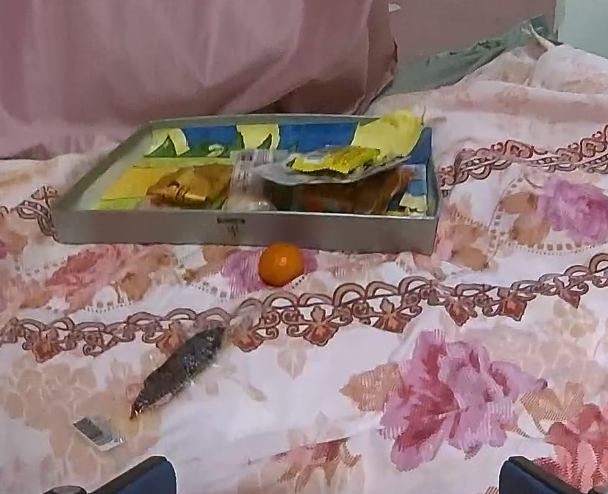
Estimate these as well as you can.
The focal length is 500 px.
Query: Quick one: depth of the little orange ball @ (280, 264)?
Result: 36.9 cm
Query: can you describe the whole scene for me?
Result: a shallow grey tray with a colorful blue, yellow and green inside sits on a floral cloth, holding a few packaged items. in front of it are a small round orange fruit, a dark item in clear wrapping and a little tag with what looks like a barcode. there's pink fabric behind it all, and the dark tips of a gripper show at the bottom edge.
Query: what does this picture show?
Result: a tray of packaged items on a flowery cloth, with a few small things lying in front of it.
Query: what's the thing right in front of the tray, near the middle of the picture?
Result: it's a small round orange fruit, like a mandarin.
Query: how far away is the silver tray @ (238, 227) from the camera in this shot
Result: 41.0 cm
